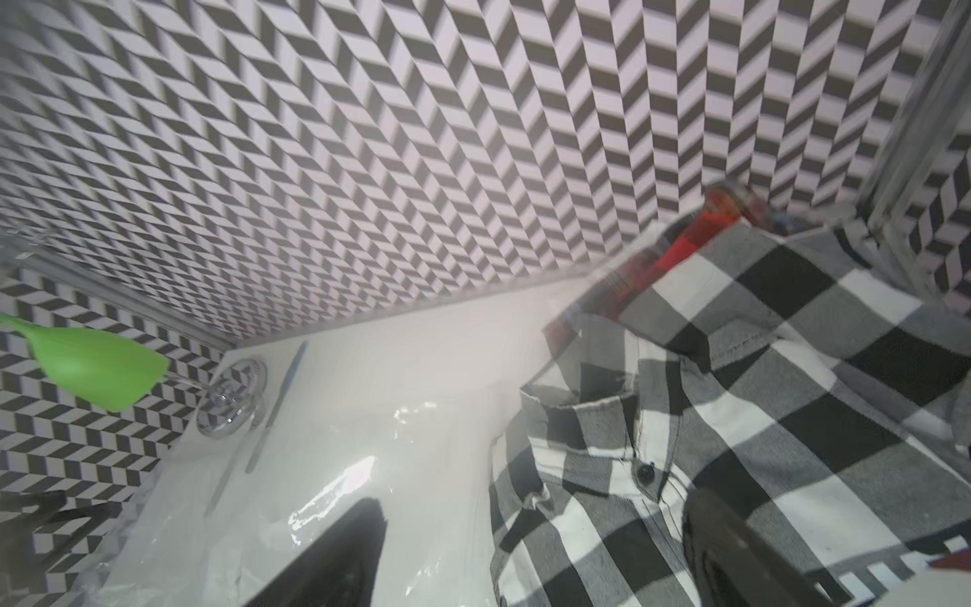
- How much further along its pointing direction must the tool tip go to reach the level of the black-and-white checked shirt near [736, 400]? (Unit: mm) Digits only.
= 113
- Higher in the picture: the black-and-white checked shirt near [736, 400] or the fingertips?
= the black-and-white checked shirt near [736, 400]
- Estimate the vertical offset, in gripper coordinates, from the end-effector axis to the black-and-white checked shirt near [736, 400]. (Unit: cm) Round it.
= down 6
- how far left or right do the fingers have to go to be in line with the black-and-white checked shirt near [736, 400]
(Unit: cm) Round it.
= right 15
